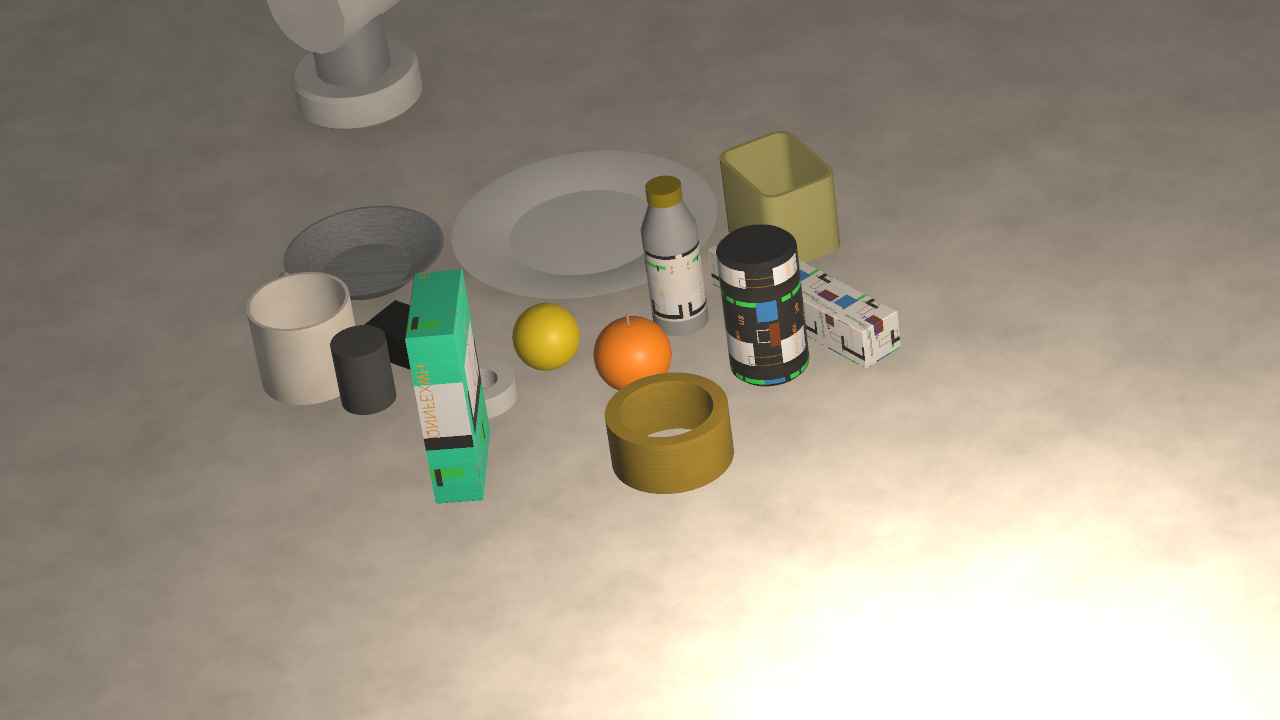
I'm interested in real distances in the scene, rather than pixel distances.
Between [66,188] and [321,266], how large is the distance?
0.31m

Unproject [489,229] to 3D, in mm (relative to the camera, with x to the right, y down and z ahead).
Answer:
(-133, -116, 3268)

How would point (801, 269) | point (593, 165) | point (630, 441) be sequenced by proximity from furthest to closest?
point (593, 165) > point (801, 269) > point (630, 441)

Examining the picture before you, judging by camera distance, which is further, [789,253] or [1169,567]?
[789,253]

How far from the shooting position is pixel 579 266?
10.543 ft

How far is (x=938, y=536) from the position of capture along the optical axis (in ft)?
9.36

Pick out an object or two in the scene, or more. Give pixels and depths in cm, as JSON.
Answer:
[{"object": "bin", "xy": [782, 191], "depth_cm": 325.3}, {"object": "bottle", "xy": [673, 259], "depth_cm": 307.1}]

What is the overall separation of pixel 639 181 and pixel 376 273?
254 mm

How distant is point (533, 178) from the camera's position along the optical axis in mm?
3326

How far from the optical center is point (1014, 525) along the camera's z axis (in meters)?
2.85

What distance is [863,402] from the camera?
300.7 cm

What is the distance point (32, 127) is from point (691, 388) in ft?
2.85

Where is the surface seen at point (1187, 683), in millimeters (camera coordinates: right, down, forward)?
(398, 235, 2678)

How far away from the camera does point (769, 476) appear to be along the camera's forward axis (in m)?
2.94

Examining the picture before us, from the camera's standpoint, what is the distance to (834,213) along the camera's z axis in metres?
3.18

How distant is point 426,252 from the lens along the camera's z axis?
10.643 ft

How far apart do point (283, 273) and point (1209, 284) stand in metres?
0.78

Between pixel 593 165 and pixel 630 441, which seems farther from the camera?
pixel 593 165
